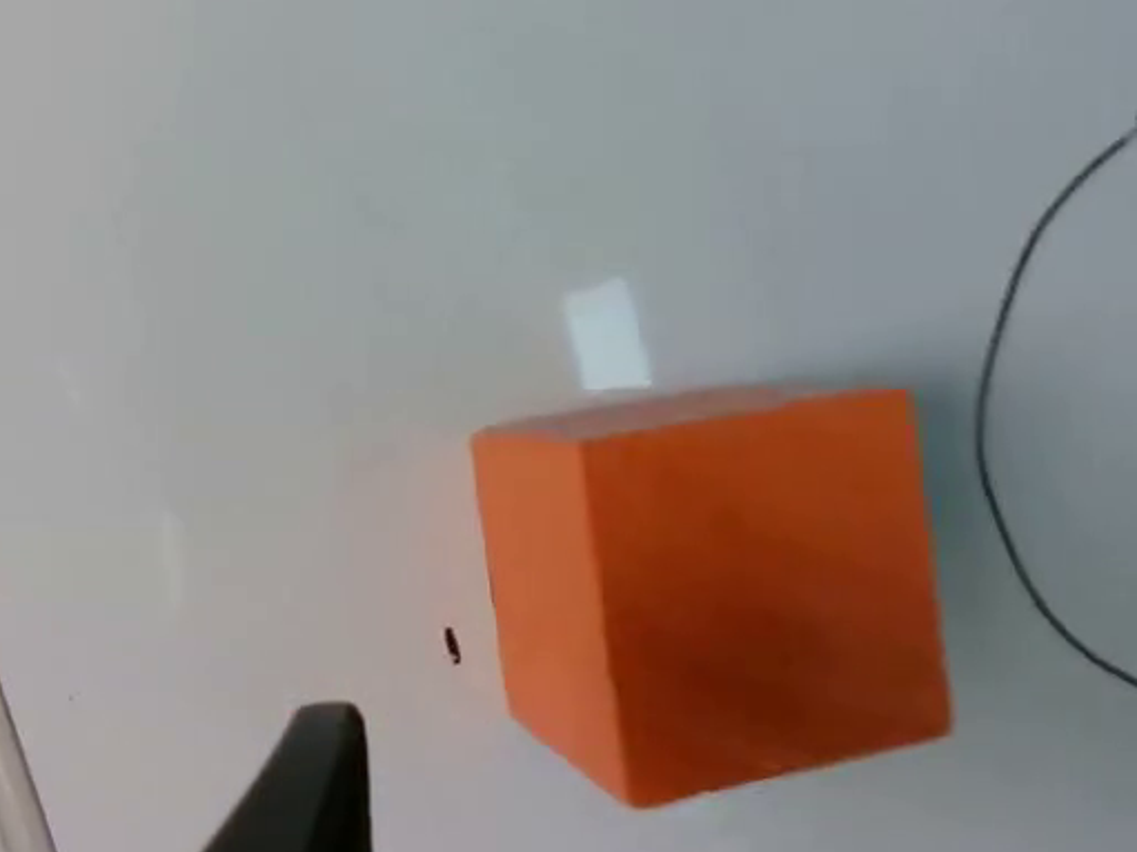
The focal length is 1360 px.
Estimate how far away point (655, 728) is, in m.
0.18
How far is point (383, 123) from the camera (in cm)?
22.9
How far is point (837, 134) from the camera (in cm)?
25.0
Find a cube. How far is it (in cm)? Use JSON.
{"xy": [717, 579], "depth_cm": 18.0}
